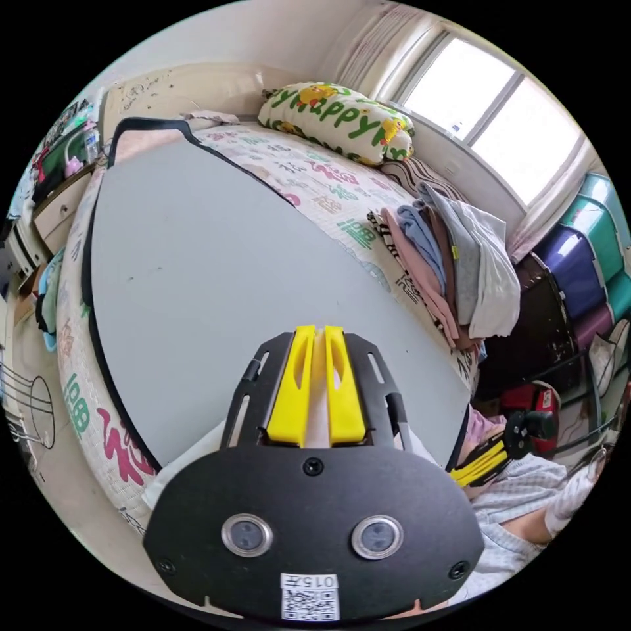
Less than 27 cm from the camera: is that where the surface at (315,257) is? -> No
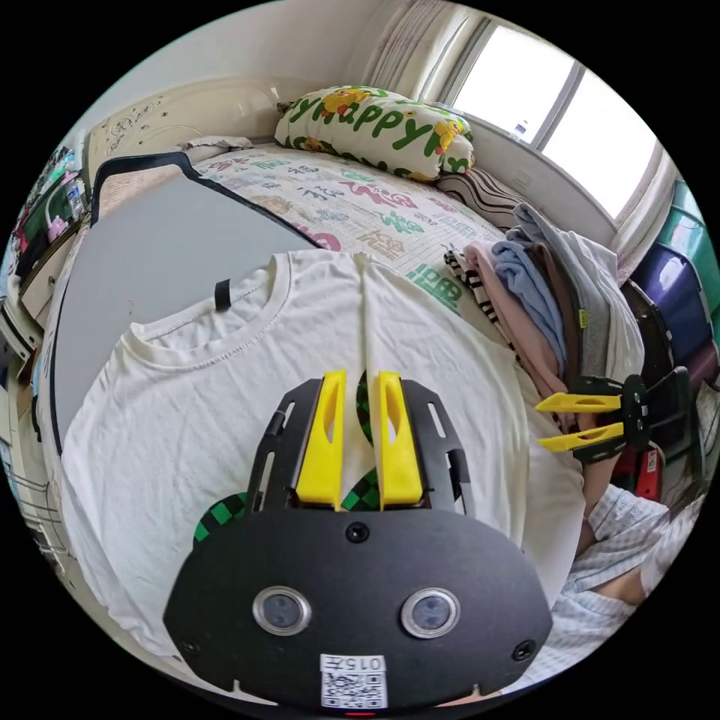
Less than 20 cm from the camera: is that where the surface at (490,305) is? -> No
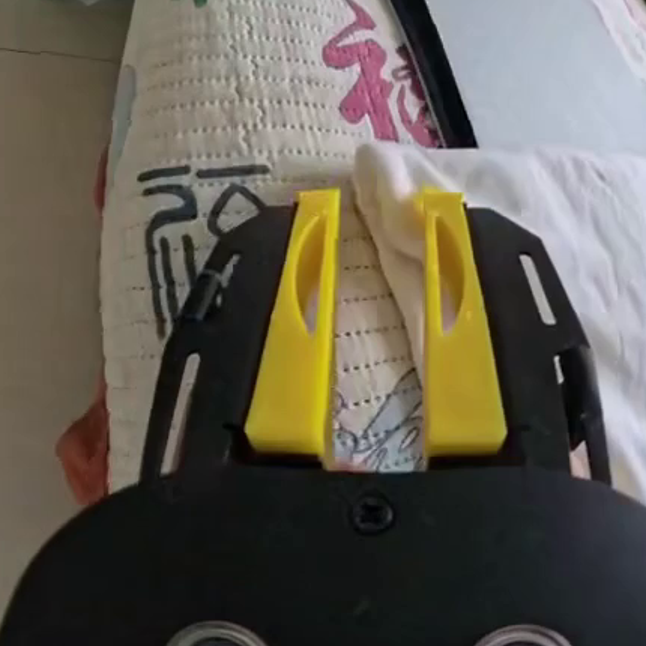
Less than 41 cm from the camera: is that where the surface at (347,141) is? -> Yes
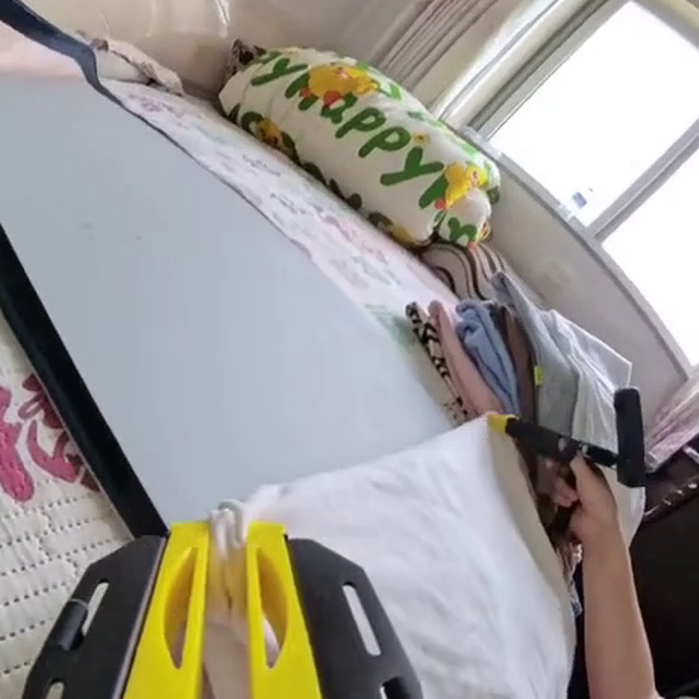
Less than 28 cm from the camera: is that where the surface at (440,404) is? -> No
